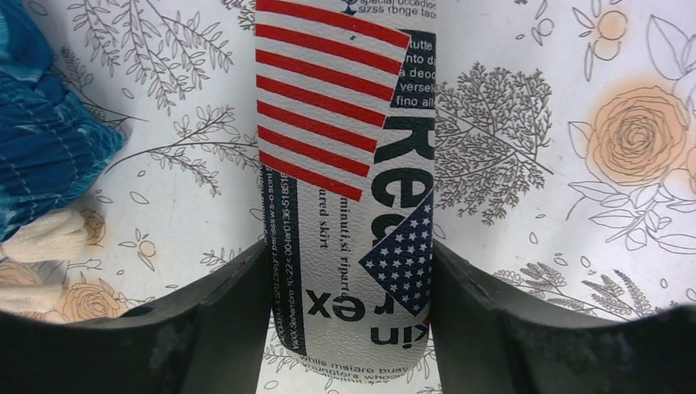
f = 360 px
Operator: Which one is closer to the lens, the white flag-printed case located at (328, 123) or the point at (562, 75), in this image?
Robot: The white flag-printed case located at (328, 123) is the nearer one.
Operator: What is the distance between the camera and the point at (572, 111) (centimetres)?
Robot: Estimated at 13.9 cm.
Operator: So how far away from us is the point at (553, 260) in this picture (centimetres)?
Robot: 15.0 cm or so.
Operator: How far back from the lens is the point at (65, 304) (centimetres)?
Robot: It's about 16.8 cm away.
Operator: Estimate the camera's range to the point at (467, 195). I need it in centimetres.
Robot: It's about 14.7 cm away.
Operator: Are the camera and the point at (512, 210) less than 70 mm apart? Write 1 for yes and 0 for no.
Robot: 0
